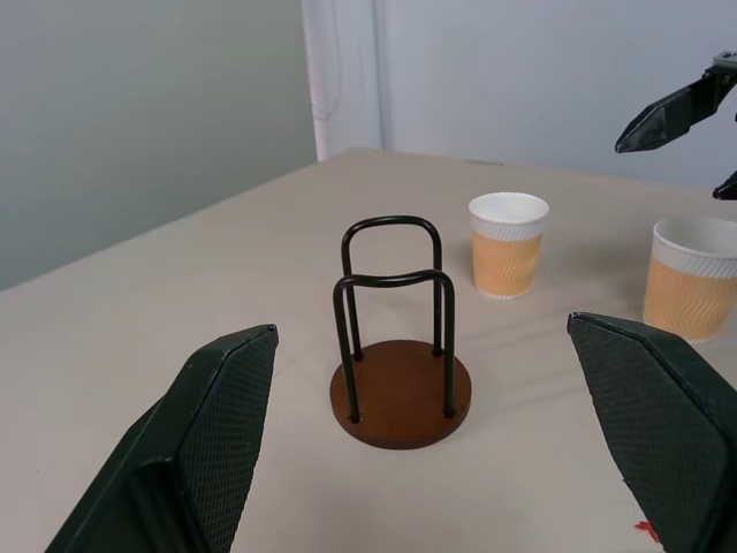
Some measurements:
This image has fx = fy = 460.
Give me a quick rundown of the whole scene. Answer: A gripper is open over a pale tabletop, with a small stand made of two black wire loops on a round brown base between its fingers. Two paper cups sit off to the right, near the dark tips of what looks like another gripper. Plain light walls are behind the table.
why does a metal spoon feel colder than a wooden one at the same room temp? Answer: Metal conducts heat away from your hand faster than wood does.
From the camera, how far is pixel <694, 114>? Answer: 285 millimetres.
Camera-to-pixel <650, 480> range? Answer: 74 millimetres.
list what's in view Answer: rack with round wooden base, paper cups, gripper fingers, table
which one closer to camera, pixel <145, 445> or pixel <249, 22>? Answer: Pixel <145, 445>.
Please tell me whether the point seen at <403, 406> or pixel <273, 105> is farther from the camera. Answer: Pixel <273, 105>.
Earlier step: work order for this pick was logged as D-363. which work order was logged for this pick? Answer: The work order logged was D-363.
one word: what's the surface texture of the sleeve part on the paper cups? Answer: Ridged
